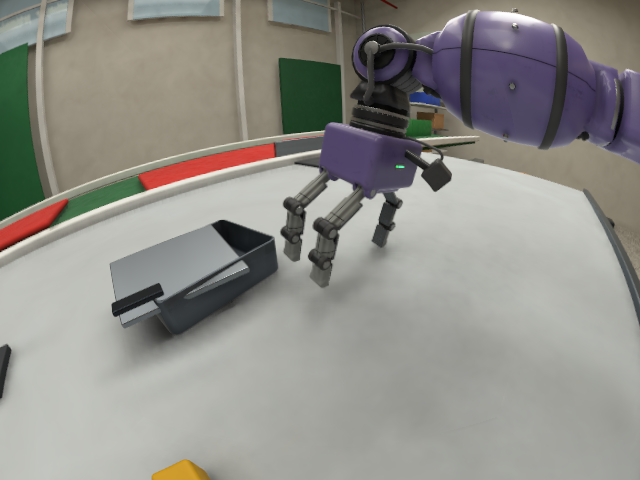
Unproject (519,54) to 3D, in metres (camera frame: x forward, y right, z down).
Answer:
(0.111, 0.139, -0.129)

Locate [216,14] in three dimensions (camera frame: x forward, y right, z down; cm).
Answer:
(278.5, -161.5, -351.8)

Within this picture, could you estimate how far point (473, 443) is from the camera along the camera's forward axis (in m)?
0.127

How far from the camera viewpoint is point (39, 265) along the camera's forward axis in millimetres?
373

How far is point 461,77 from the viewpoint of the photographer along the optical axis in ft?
0.500

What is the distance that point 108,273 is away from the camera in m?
0.351

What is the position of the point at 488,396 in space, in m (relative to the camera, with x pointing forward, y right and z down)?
(0.160, 0.141, 0.131)

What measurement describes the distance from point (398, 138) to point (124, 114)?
4.070 metres

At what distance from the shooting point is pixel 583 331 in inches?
7.31

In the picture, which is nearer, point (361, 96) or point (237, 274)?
point (361, 96)

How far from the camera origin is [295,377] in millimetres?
202

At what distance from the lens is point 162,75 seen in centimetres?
281.3

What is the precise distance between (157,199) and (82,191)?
123.8 cm

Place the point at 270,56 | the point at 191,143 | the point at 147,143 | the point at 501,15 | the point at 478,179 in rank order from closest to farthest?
the point at 501,15
the point at 478,179
the point at 147,143
the point at 191,143
the point at 270,56

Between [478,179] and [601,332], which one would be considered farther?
[478,179]

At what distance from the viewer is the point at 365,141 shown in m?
0.230

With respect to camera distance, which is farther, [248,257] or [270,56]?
[270,56]

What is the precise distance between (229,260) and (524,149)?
506.9cm

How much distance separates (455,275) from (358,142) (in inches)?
8.63

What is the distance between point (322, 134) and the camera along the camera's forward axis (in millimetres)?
2561

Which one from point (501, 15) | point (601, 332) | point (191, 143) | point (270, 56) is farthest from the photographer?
point (270, 56)

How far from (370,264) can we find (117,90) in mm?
4140

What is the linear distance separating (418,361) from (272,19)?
5203mm
